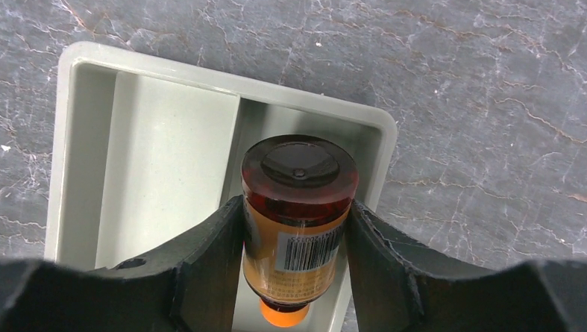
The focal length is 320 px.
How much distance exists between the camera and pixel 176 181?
0.175 m

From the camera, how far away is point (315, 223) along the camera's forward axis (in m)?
0.115

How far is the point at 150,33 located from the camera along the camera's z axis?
0.160 meters

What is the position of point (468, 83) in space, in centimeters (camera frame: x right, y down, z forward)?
(9.7, -4.6, 17.7)

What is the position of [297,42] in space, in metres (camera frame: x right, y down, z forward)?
(0.002, -0.064, 0.165)

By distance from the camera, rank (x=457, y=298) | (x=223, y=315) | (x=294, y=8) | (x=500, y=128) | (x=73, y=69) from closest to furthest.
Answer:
(x=457, y=298), (x=223, y=315), (x=73, y=69), (x=294, y=8), (x=500, y=128)

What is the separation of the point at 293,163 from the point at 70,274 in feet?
0.303

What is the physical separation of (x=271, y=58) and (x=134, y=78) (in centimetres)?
7.0

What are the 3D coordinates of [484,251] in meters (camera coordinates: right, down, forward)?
(0.120, 0.054, 0.200)

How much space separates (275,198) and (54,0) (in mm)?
146

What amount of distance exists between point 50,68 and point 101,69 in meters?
0.040

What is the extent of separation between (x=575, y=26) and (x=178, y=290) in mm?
233

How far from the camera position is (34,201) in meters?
0.173

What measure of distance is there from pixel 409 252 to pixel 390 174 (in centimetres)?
10.7

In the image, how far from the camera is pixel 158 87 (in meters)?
0.164

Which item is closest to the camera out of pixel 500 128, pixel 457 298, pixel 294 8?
pixel 457 298

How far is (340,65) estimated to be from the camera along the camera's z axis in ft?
0.556

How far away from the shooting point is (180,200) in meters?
0.178

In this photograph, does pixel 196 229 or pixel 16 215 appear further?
pixel 16 215

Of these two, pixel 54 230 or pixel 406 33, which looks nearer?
pixel 54 230

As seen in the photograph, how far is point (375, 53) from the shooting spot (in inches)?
6.68

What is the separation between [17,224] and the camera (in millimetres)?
175

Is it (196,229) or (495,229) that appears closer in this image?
(196,229)
